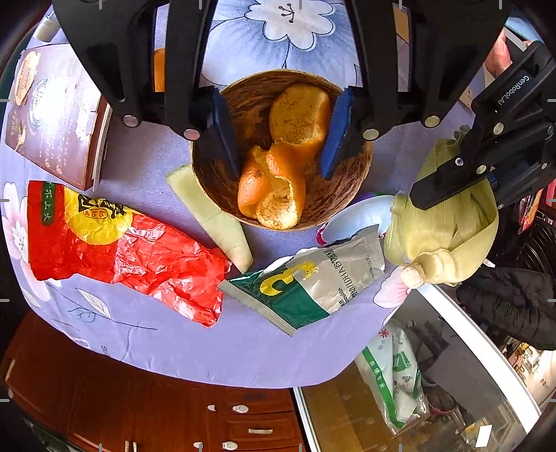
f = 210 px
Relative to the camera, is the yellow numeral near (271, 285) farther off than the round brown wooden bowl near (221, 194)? yep
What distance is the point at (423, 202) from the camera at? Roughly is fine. around 101 mm
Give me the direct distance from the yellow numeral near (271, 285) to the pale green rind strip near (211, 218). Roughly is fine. around 72 mm
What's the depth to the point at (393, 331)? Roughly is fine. around 784 mm
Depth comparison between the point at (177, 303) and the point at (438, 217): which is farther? the point at (177, 303)
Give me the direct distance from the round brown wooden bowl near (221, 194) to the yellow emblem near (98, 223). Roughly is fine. around 111 mm
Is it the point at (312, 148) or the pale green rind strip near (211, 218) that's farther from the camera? the pale green rind strip near (211, 218)
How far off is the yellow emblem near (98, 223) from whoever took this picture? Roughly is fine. around 124 mm
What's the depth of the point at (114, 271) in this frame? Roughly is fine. around 140 mm
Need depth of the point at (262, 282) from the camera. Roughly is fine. around 161 mm
